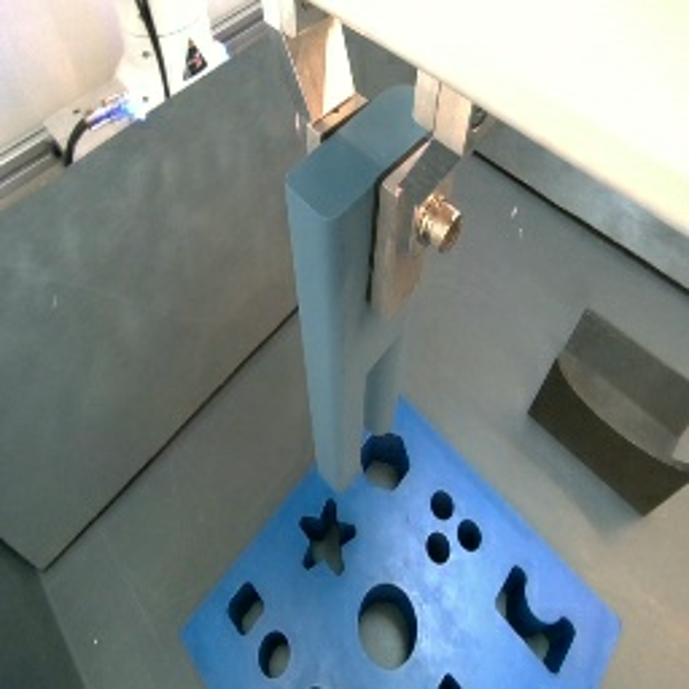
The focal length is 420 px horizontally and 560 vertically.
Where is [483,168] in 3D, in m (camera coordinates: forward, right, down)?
(0.599, 0.209, -0.192)

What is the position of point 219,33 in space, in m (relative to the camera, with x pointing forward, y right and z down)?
(0.791, -0.221, -0.446)

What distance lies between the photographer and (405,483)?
349 mm

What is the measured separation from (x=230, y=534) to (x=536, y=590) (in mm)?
258

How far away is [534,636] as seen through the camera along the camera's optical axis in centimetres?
32.6

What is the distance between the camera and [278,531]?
1.101 ft

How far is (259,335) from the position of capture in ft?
1.538

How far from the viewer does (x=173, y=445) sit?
427 millimetres

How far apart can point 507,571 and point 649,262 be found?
1.203 feet

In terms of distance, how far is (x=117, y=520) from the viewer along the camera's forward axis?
395 millimetres

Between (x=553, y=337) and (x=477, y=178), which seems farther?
(x=477, y=178)

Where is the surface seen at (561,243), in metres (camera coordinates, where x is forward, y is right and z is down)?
(0.529, 0.284, -0.099)

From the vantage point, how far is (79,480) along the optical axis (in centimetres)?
38.3

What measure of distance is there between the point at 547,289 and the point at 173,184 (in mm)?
425

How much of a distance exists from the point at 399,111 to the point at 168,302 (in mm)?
338

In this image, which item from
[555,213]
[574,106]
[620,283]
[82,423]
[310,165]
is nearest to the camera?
[574,106]

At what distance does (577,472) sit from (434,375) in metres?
0.151

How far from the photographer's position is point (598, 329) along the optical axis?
0.429 m

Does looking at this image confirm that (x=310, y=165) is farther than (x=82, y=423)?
No

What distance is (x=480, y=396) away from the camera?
43.8cm

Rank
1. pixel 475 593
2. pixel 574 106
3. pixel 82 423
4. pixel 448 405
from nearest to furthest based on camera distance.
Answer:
pixel 574 106 → pixel 475 593 → pixel 82 423 → pixel 448 405

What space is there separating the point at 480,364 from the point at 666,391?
17.1cm

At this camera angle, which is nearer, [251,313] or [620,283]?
[251,313]
